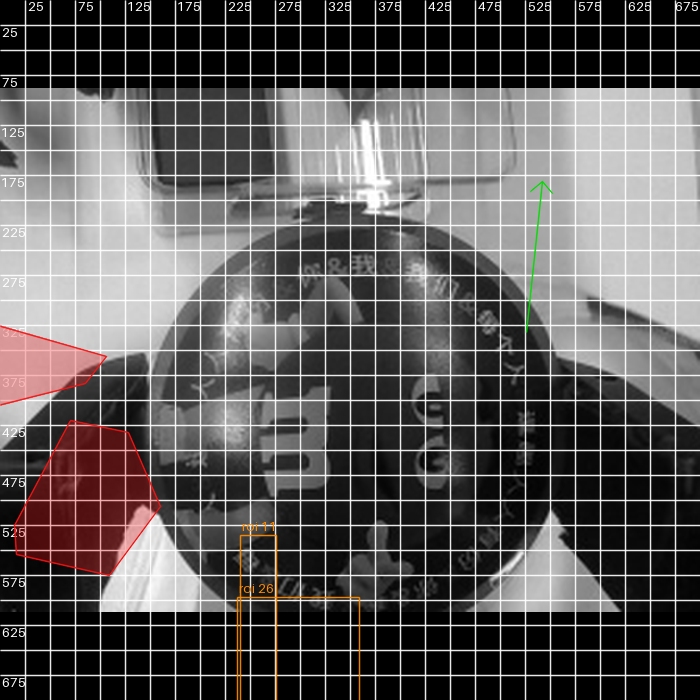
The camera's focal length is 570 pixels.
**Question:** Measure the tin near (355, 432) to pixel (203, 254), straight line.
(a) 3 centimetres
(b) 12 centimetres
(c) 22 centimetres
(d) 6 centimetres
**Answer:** (c) 22 centimetres

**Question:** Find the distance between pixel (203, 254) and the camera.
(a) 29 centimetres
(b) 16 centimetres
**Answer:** (a) 29 centimetres

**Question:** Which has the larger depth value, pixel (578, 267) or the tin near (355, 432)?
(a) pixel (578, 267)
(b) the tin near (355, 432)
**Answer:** (a) pixel (578, 267)

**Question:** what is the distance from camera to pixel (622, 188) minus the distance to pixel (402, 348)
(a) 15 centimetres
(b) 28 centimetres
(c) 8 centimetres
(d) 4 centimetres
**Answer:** (b) 28 centimetres

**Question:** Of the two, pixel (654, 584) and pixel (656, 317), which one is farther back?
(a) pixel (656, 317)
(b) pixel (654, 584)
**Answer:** (a) pixel (656, 317)

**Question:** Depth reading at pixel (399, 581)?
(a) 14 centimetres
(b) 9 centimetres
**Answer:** (b) 9 centimetres

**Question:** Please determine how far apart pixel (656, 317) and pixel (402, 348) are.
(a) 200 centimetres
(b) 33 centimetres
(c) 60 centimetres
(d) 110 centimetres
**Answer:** (b) 33 centimetres

